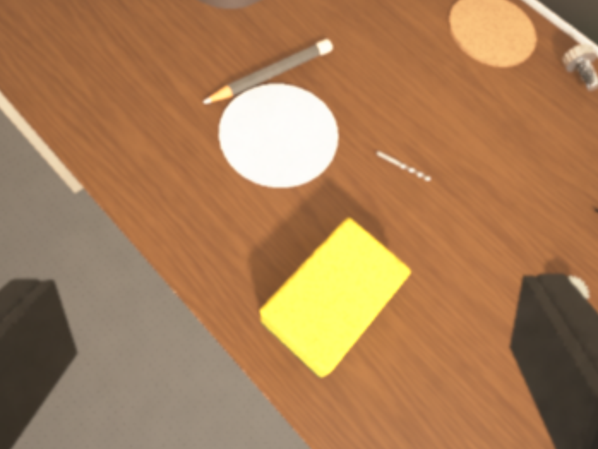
Q: which direction should the robot hand go, and how much, to face the coaster at (492,29) straight on
Use millimetres.
A: right: 158 mm / up: 12 mm
Q: What's the distance between the gripper's fingertips and the sponge, in millimetres?
A: around 202 mm
Q: Is my end effector aligned on the coaster at (278,136) inside 47 mm? Yes or no?
A: no
Q: Should you shift left or right to be lined up with the spot at pixel (122,177)?
A: left
Q: Distance, please: fingertips to the bolt at (581,64). Use millimetres.
A: around 442 mm
Q: Compared with the jaws, is the pencil on the left or the right?
A: left
